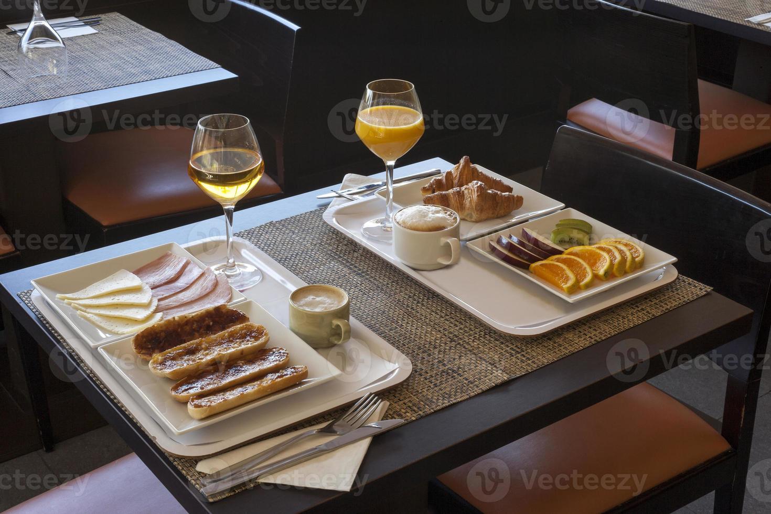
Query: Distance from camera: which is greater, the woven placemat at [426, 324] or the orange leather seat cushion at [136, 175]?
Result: Looks like the orange leather seat cushion.
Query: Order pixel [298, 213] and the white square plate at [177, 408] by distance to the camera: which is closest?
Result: That would be the white square plate at [177, 408].
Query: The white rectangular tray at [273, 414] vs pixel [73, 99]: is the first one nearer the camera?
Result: yes
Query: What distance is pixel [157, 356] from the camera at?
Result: Roughly 1.24 m.
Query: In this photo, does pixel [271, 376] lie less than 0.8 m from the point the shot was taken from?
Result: no
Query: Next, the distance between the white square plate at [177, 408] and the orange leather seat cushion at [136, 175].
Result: Roughly 1.16 m in a straight line.
